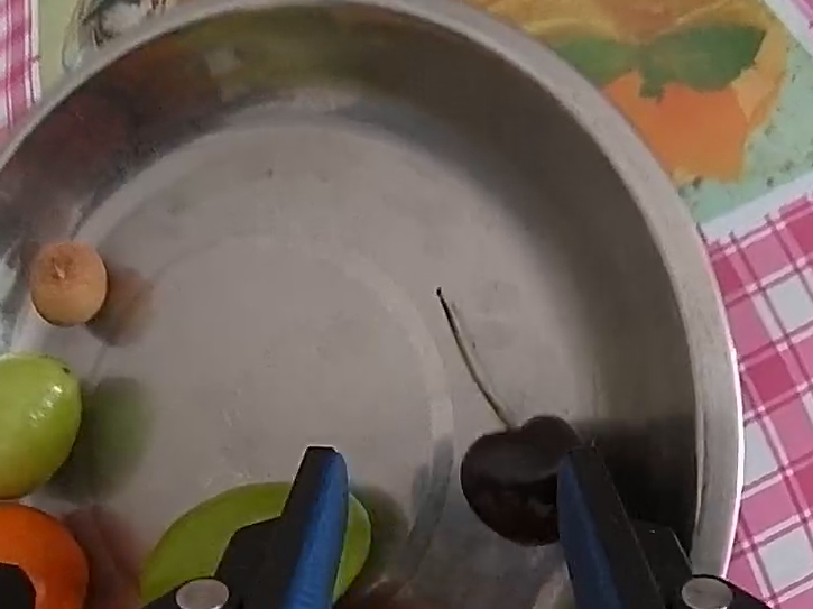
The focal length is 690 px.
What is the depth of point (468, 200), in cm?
17.1
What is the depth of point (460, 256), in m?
0.17
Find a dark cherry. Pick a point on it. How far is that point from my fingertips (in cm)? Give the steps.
Where the fingertips would meet: pixel (452, 481), depth ≈ 12.9 cm
Dark cherry: pixel (513, 494), depth ≈ 13.3 cm
Ahead = object depth - fingertip depth = 13.3 - 12.9 = 0.4 cm
Right of the fingertips ≈ 1.2 cm
Down from the fingertips ≈ 0.4 cm
Total distance = √(ahead² + right² + down²) = √(0.4² + 1.2² + 0.4²) = 1.3 cm
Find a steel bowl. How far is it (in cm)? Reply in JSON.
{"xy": [339, 15], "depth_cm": 16.6}
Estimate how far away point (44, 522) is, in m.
0.16
